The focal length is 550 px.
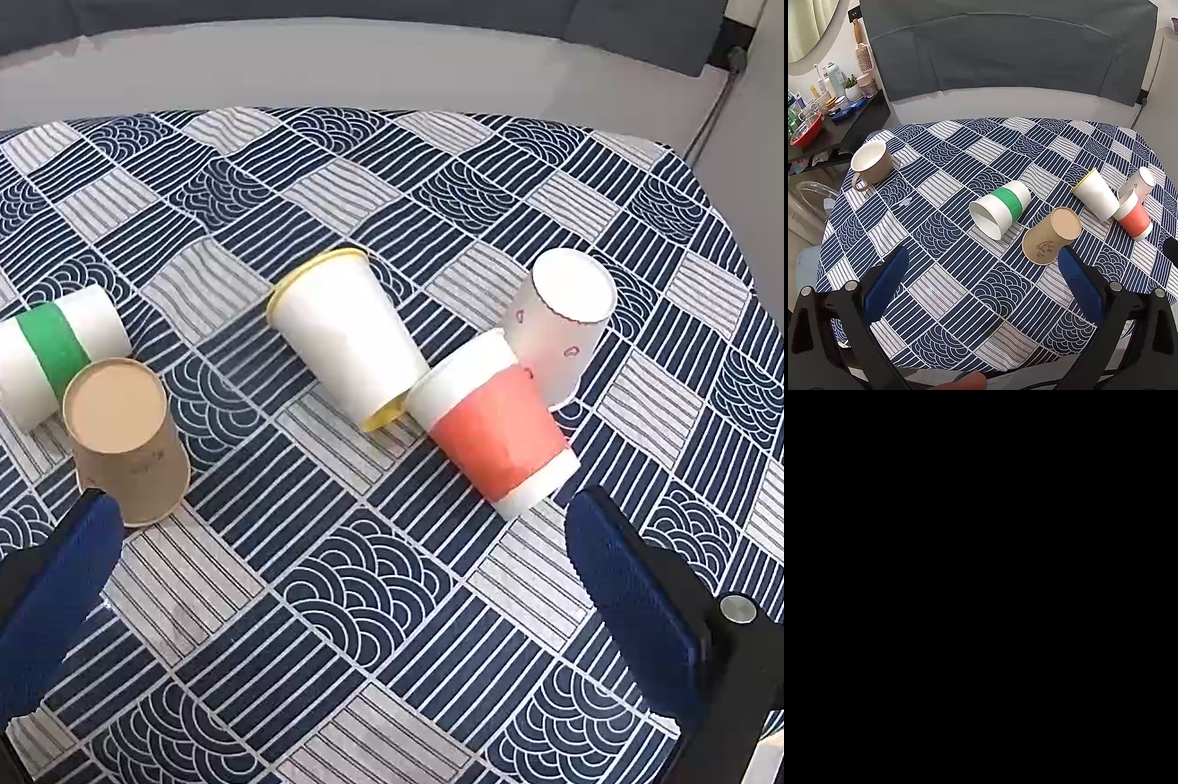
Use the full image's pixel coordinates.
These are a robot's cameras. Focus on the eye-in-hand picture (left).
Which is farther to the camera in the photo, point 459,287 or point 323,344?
point 459,287

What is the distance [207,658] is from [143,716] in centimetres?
5.2

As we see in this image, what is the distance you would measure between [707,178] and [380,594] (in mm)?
880

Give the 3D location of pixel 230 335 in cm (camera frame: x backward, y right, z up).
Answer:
(-35.7, -10.9, 3.7)

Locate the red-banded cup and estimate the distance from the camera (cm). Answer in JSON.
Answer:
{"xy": [494, 438], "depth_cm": 28.1}

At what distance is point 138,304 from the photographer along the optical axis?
36.0 cm

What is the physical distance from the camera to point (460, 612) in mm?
287

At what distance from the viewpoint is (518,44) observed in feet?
2.091

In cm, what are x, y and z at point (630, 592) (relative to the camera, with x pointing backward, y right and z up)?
(-8.6, 4.2, -3.6)

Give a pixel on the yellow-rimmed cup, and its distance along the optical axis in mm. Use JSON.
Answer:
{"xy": [347, 340], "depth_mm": 299}

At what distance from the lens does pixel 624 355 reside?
15.15 inches

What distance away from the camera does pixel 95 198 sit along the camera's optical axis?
1.340ft

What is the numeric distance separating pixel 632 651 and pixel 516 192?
444 millimetres

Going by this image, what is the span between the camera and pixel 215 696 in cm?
24.8

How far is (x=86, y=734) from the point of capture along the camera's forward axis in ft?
0.727

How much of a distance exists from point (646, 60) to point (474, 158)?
43.8 centimetres

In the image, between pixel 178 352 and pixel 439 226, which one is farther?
pixel 439 226

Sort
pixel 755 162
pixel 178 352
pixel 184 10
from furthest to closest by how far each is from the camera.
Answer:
pixel 755 162
pixel 184 10
pixel 178 352

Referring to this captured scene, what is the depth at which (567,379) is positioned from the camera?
32.8 cm
